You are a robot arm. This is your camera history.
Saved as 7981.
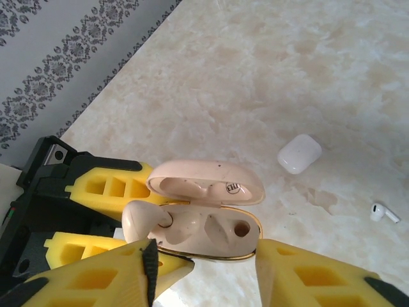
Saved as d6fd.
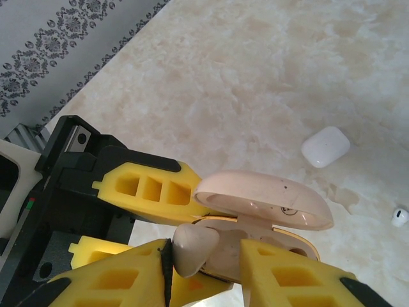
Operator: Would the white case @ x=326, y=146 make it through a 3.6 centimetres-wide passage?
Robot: no
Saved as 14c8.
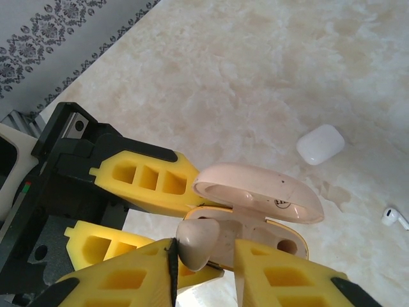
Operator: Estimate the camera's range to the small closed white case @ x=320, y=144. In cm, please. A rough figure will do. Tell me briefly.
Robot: Somewhere near 34 centimetres.
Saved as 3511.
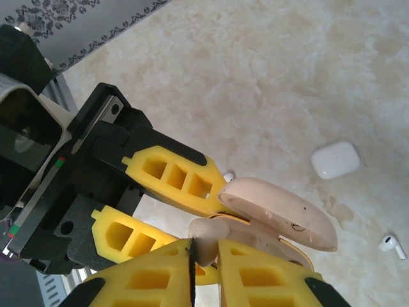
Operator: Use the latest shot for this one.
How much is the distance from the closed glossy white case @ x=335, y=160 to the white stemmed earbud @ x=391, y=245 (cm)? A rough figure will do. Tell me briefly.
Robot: Close to 12 centimetres.
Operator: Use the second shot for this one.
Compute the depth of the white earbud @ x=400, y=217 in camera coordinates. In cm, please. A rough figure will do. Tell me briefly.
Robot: 30 centimetres from the camera.
